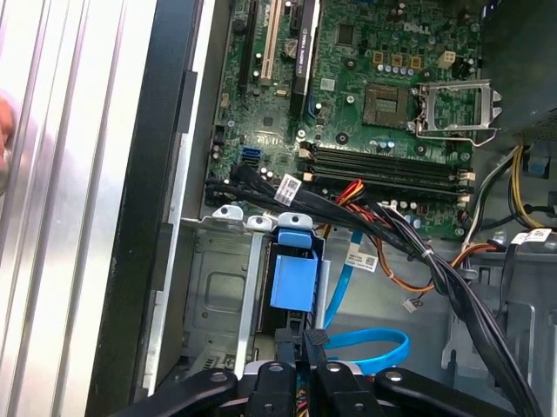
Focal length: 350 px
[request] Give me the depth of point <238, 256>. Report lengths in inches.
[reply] 12.8in
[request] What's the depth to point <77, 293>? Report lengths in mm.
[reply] 328mm
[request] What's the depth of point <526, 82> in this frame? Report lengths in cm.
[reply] 27.5cm
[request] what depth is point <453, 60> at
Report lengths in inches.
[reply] 12.7in
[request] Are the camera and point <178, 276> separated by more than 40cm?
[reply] no
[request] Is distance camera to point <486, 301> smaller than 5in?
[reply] no
